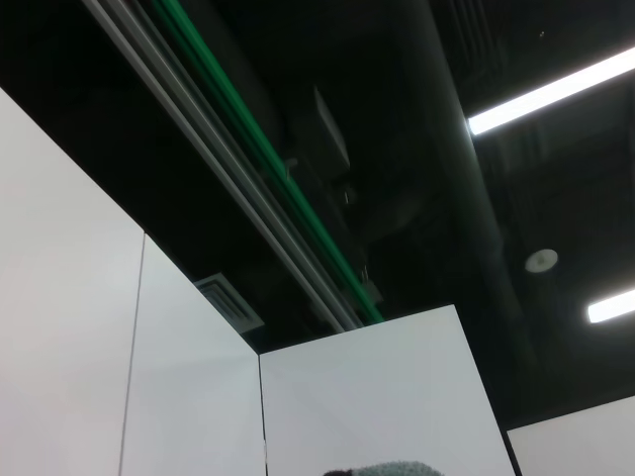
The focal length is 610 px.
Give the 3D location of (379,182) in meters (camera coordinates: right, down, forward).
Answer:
(0.296, -0.265, 2.929)

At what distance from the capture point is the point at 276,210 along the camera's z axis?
264.8cm

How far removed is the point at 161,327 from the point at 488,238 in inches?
107.74

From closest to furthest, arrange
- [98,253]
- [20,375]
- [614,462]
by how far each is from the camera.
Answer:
1. [20,375]
2. [98,253]
3. [614,462]

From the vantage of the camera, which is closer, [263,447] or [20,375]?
[20,375]

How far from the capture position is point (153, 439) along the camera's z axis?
2.453ft

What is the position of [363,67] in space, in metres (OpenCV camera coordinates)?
(0.185, -0.690, 2.494)

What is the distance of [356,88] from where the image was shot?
100.47 inches

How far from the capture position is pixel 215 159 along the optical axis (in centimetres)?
235.4

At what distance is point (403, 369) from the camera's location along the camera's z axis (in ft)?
3.620

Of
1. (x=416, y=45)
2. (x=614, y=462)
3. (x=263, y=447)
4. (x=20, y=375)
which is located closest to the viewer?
(x=20, y=375)

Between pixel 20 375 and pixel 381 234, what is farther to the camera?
pixel 381 234

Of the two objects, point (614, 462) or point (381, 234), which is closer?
point (614, 462)

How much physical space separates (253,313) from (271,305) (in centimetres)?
10.7

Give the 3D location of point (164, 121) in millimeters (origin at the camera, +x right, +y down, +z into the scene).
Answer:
(-568, -432, 2289)

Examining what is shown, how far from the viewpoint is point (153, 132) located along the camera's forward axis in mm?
2313

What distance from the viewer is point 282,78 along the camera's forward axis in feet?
8.051

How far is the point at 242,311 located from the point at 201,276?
34.7cm

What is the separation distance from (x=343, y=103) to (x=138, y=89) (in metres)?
0.844

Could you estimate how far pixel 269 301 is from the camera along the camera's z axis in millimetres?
3109

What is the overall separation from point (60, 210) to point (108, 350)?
172 mm

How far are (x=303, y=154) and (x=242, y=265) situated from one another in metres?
0.613

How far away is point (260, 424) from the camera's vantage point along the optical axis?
108.8 centimetres
